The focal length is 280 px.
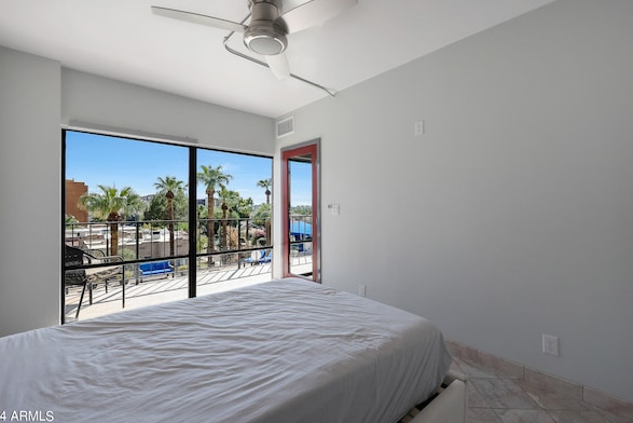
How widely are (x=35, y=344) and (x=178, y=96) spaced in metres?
2.93

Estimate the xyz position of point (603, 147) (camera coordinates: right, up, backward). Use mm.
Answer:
(1747, 392, -1652)

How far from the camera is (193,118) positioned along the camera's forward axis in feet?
11.4

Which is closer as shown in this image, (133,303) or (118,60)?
(118,60)

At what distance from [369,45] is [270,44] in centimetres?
99

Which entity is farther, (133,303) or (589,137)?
(133,303)

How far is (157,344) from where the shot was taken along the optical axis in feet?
4.16

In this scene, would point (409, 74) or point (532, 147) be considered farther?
point (409, 74)

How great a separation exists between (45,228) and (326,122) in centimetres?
301

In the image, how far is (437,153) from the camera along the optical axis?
7.97ft

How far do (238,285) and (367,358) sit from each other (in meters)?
3.75

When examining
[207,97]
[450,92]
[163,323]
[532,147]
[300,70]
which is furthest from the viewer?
[207,97]

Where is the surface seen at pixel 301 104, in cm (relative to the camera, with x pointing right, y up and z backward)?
(-20, 145, -372)

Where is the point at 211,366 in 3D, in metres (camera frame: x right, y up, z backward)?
(-0.40, -0.60, -1.09)

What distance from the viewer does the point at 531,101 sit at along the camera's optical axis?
6.27 ft

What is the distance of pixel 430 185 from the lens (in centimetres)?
248

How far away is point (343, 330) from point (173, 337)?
811 mm

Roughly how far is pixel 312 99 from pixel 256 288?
100 inches

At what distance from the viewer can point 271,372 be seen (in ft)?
3.38

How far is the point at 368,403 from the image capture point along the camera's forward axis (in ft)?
3.37

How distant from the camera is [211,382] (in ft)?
3.25

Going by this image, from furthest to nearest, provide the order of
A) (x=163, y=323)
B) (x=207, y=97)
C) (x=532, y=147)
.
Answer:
(x=207, y=97) → (x=532, y=147) → (x=163, y=323)

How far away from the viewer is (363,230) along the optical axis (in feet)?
10.1
